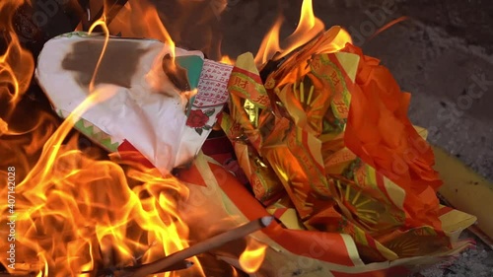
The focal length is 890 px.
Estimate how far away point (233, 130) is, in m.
0.927
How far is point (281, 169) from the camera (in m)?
0.882
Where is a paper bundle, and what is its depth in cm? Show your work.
Position in the image: (338, 151)
Edge pixels: (240, 56), (445, 251)
Span in the image = sqrt((445 - 240)^2 + (251 - 56)^2) = 283 px
Actual span: about 28.0 cm
Depth = focal length * actual span / span in the image = 890 * 28.0 / 283 = 88.1 cm
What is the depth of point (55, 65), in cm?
95.1
